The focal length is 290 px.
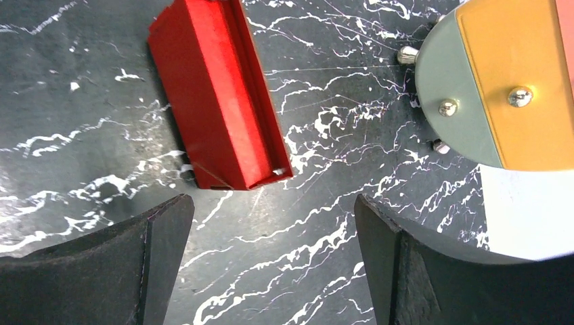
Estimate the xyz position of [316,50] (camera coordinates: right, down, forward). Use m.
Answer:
(0.032, -0.129, 0.330)

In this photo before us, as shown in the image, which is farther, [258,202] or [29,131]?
[258,202]

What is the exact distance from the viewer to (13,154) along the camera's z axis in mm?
186

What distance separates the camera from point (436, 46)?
35.0 cm

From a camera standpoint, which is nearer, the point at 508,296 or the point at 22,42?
the point at 508,296

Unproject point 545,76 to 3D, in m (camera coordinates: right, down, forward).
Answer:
(0.263, -0.091, 0.296)

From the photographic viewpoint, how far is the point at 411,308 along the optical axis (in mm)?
84

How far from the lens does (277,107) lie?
0.980 feet

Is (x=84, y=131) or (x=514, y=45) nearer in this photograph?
(x=84, y=131)

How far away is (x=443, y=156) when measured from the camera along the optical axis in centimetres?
48.3

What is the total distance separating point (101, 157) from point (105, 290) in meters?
0.17

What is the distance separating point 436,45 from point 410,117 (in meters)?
0.11

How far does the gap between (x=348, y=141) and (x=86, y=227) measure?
27.5 centimetres

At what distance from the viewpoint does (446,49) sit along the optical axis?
0.34 metres

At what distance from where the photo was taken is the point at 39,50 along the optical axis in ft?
0.63

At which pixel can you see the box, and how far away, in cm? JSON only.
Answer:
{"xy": [217, 95], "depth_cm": 18.0}

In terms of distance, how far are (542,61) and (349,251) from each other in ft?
0.93

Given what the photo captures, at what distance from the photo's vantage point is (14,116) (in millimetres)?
186
